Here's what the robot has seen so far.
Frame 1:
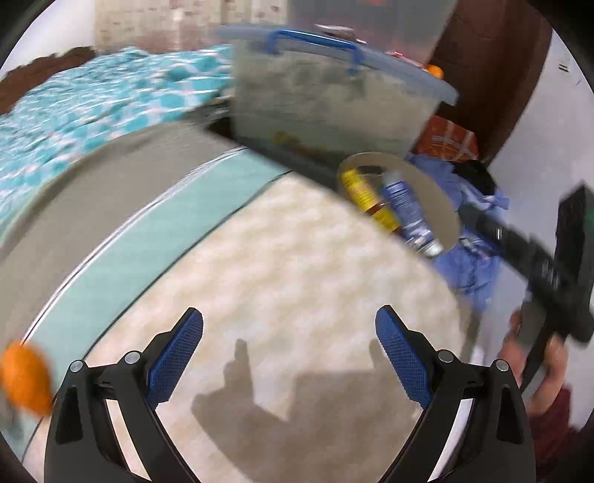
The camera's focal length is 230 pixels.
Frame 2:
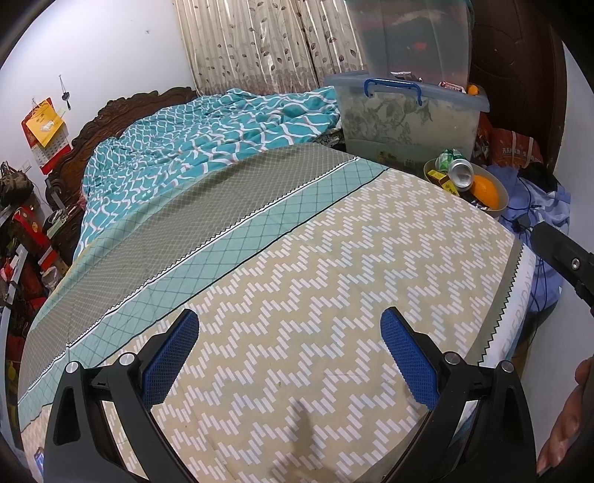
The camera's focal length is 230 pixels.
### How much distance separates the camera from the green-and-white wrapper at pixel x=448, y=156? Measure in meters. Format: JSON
{"answer_m": 0.358}

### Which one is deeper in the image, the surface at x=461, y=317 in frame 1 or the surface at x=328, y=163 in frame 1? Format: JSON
{"answer": "surface at x=328, y=163 in frame 1"}

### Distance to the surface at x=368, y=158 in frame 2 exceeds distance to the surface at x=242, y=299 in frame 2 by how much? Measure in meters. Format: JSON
{"answer_m": 0.382}

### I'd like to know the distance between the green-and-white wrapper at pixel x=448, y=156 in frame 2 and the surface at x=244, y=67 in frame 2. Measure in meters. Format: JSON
{"answer_m": 1.690}

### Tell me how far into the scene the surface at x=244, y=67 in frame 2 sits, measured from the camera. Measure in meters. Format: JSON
{"answer_m": 1.314}

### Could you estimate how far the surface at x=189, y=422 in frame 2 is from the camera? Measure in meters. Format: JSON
{"answer_m": 0.159}

